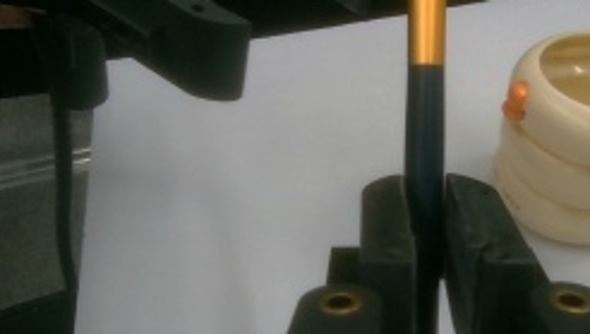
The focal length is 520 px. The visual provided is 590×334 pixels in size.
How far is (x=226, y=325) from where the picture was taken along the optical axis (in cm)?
29.5

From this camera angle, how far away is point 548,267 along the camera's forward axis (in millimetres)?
292

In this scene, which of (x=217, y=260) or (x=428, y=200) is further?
(x=217, y=260)

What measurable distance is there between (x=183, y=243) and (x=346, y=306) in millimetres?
285

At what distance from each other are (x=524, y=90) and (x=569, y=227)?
8.8cm

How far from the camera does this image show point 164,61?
5.06 inches

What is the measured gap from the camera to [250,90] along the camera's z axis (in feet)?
1.47

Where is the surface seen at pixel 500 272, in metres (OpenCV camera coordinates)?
(0.028, 0.015, 0.068)

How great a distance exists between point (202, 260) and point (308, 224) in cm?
6.8

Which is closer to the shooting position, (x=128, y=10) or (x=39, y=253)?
(x=128, y=10)

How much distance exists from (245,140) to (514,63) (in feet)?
0.80

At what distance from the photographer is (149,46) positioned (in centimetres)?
12.8

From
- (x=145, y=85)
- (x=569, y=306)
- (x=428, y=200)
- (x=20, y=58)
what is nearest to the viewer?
(x=569, y=306)

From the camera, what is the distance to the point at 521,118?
10.68 inches

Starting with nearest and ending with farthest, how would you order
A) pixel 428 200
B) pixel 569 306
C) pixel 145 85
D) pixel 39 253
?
1. pixel 569 306
2. pixel 428 200
3. pixel 145 85
4. pixel 39 253

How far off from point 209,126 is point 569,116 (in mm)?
265

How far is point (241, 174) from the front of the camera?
1.242 feet

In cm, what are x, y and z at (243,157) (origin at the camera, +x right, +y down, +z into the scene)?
(-3.6, -0.7, 39.0)

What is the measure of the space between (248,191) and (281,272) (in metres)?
0.07

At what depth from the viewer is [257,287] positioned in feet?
1.02

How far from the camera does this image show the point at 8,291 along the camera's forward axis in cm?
115.5

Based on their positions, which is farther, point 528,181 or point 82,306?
point 82,306

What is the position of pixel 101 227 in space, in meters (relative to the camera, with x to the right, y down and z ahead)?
(-0.122, 0.039, 0.358)
